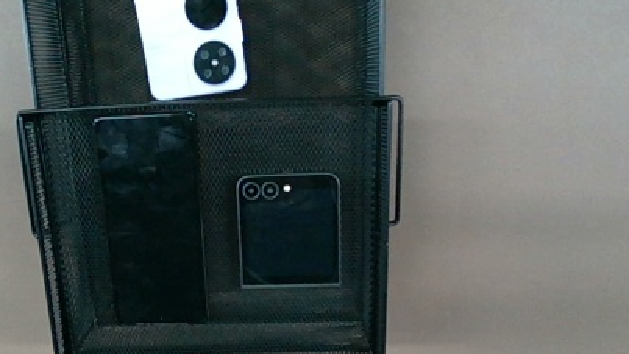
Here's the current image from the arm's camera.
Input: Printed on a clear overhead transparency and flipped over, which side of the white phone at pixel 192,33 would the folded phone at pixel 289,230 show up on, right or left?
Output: left
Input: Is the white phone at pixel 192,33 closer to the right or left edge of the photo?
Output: left
